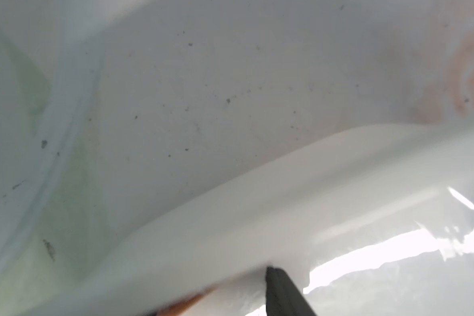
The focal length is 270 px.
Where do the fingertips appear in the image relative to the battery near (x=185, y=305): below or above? above
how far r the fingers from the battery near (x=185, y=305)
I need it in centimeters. 1.6
